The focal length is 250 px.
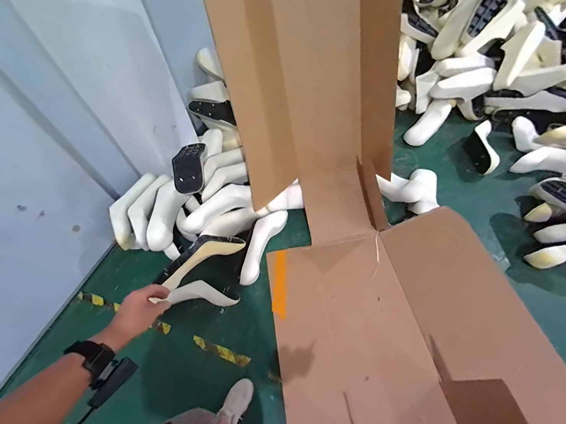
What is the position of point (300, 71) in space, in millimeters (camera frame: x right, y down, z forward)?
(126, -1019, 1796)

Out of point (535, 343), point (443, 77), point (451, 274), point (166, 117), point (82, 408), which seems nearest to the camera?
point (535, 343)

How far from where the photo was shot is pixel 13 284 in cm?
122.3

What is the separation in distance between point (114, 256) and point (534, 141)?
315.6 centimetres

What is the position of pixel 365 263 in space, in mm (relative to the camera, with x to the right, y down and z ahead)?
(492, 306, 1475)

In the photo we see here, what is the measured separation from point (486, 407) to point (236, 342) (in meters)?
1.017

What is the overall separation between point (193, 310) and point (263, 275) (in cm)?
41.4

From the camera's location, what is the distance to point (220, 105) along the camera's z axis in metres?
2.064

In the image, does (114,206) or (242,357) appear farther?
(114,206)

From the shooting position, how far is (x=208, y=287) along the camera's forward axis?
1292 mm

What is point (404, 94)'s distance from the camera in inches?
88.42

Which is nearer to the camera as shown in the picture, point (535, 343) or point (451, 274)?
point (535, 343)

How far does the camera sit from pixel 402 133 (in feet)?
7.196

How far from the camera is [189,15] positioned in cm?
169.3

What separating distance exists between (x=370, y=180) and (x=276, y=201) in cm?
55.5

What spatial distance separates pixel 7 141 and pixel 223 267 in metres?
0.998

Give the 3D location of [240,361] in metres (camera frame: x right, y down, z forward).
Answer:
(-0.201, 0.711, 1.183)

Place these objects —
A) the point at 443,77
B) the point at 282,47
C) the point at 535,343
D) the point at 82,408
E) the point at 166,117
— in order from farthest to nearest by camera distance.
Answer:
1. the point at 443,77
2. the point at 282,47
3. the point at 166,117
4. the point at 82,408
5. the point at 535,343

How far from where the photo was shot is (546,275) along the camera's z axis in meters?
1.420

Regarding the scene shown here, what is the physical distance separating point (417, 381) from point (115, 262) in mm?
1744

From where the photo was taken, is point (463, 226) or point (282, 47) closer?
point (463, 226)

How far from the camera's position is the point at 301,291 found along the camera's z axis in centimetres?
166.3

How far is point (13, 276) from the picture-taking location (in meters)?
1.213
